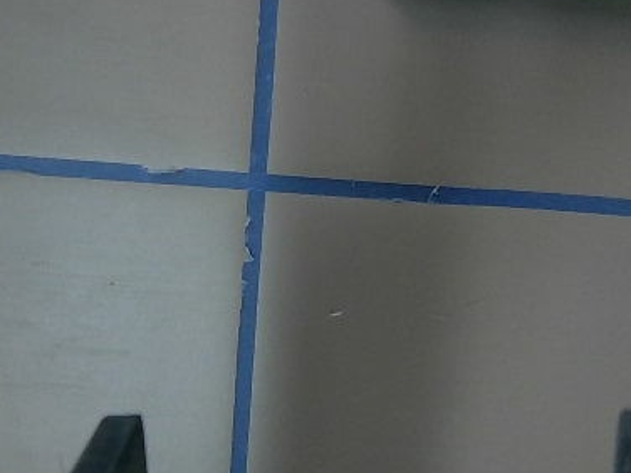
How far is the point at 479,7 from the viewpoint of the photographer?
1.376 feet

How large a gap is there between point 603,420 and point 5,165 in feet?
1.225

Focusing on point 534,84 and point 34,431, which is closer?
point 534,84

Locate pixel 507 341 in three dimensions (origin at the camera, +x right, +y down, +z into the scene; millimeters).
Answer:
(112, 61, 456)

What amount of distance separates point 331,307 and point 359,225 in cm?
5.0

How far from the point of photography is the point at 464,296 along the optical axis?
1.476ft

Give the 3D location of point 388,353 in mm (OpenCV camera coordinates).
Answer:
(42, 68, 455)

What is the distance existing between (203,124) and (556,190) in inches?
7.83

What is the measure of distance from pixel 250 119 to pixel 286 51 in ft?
0.135

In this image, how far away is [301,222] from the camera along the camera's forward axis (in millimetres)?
439

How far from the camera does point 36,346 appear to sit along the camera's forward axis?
44.6cm

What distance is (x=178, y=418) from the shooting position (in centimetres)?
45.8

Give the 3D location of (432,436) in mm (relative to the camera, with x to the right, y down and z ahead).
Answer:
(69, 120, 466)

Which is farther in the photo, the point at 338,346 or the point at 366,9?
the point at 338,346

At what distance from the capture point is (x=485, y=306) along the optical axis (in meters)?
0.451

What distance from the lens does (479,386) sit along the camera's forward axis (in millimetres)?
461

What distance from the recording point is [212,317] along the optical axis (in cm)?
44.7

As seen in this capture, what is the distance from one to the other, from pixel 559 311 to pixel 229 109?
22.1 centimetres

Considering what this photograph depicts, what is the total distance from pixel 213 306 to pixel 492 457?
0.190m

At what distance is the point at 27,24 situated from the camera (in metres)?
0.415

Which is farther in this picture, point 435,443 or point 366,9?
point 435,443
